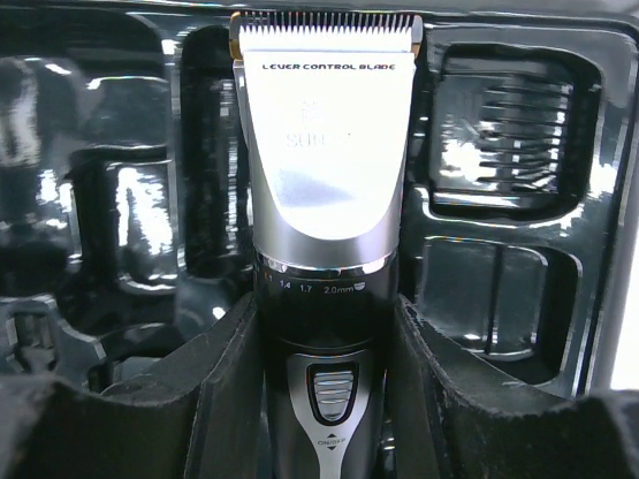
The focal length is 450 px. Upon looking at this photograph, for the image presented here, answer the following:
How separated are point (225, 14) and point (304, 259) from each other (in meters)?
0.082

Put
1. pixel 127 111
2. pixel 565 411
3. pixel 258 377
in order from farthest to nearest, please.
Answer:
pixel 127 111 → pixel 258 377 → pixel 565 411

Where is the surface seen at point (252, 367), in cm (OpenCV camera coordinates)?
(-1.8, 3.5, 12.2)

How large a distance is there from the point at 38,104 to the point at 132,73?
0.043 m

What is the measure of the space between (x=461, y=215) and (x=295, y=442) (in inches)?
3.57

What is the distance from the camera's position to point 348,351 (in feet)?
0.400

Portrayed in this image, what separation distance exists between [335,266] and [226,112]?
2.95 inches

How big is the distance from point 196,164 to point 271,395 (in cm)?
8.0

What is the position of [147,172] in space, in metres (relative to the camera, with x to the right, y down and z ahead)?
(-0.069, -0.027, 0.184)

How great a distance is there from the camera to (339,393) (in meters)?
0.127

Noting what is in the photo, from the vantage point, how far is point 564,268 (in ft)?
0.498

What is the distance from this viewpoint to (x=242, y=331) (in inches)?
4.72

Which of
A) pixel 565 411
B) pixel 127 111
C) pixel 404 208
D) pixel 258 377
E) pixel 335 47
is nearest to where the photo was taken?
pixel 565 411

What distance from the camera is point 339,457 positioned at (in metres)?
0.141

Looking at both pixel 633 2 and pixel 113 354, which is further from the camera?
pixel 113 354

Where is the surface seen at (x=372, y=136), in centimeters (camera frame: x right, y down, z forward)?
(1.2, -2.4, 10.4)

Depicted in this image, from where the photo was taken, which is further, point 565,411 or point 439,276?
point 439,276

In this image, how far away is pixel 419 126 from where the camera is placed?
15.0 cm

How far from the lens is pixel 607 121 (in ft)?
0.453

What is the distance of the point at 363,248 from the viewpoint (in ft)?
0.365

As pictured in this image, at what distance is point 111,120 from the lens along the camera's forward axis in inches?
7.28

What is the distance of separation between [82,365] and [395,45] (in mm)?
152
